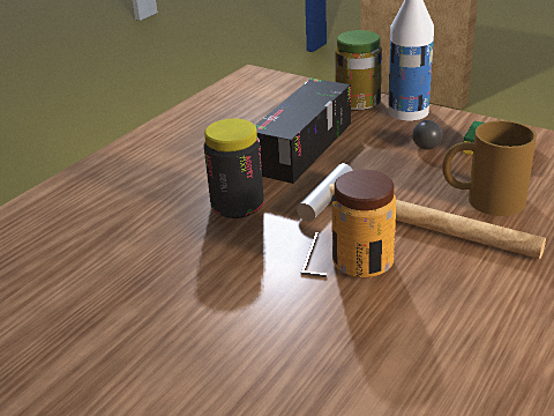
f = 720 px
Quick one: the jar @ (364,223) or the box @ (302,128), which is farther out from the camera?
The box
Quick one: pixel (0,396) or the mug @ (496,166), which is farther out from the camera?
The mug @ (496,166)
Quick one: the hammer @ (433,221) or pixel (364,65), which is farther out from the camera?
Pixel (364,65)
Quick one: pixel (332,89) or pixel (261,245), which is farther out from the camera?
Pixel (332,89)
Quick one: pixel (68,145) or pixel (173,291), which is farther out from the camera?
Pixel (68,145)
